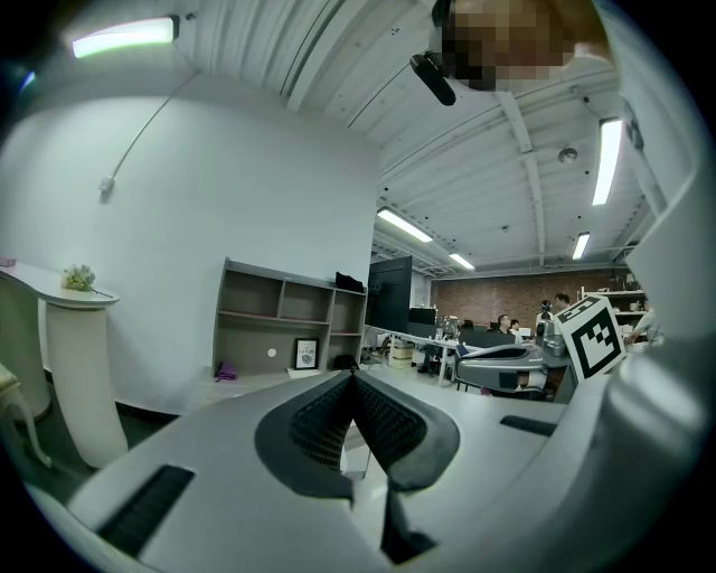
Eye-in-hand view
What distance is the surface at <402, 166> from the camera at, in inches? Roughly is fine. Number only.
71
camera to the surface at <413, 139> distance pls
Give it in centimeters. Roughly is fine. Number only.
139
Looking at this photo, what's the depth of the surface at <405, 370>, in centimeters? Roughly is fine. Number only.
309
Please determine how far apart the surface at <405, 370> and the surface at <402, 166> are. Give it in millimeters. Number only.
3478
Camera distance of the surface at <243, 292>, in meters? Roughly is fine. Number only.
0.82
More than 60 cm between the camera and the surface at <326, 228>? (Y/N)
Y
